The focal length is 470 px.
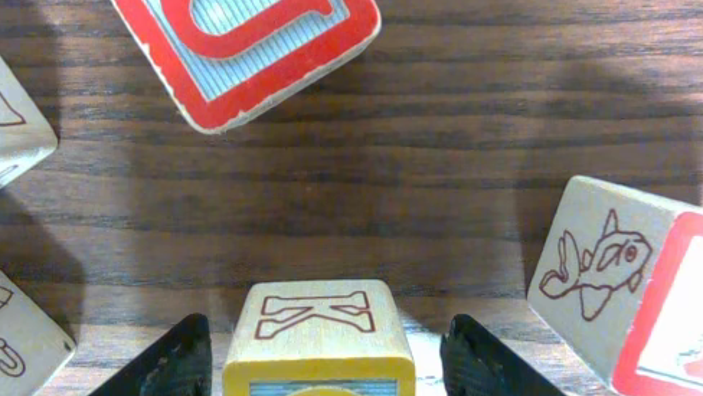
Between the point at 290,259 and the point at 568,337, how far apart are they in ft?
0.178

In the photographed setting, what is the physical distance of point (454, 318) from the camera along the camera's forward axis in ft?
0.329

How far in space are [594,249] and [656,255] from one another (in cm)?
1.4

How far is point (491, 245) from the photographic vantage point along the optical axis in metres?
0.101

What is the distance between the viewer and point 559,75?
94 mm

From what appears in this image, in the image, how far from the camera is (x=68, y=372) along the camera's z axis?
10.1cm

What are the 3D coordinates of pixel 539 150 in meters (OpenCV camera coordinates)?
(0.038, -0.010, 0.097)

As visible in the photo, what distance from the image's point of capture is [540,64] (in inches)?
3.65

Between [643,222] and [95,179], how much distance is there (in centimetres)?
9.9

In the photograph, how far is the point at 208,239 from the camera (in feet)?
0.316

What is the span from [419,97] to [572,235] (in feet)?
0.130

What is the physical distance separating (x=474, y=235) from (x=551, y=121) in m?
0.028

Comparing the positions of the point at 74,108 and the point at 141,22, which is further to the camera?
the point at 74,108

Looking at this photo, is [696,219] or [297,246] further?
[297,246]

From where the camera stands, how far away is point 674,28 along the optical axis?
0.305 ft

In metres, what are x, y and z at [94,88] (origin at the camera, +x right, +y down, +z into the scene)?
(-0.051, -0.022, 0.088)

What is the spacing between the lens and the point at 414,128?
0.094 metres

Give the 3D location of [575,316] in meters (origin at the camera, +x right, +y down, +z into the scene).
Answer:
(0.039, 0.021, 0.086)

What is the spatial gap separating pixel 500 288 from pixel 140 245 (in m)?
0.077

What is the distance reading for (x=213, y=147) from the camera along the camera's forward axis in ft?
0.303
